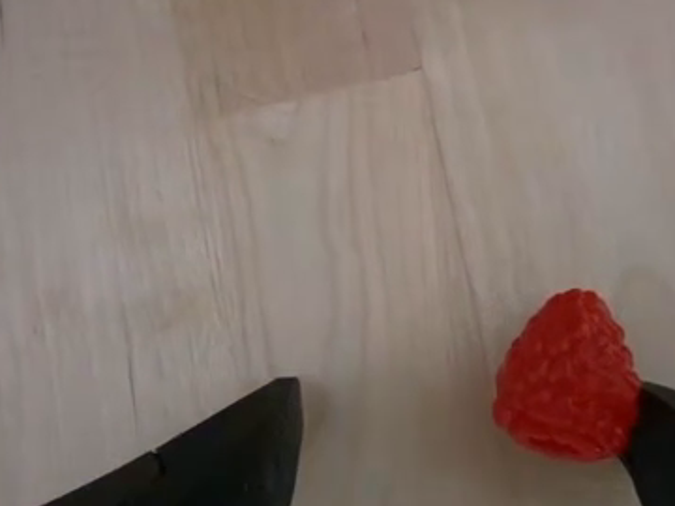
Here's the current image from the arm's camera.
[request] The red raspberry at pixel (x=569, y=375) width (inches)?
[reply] 0.8
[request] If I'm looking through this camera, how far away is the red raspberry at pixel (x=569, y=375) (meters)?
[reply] 0.091
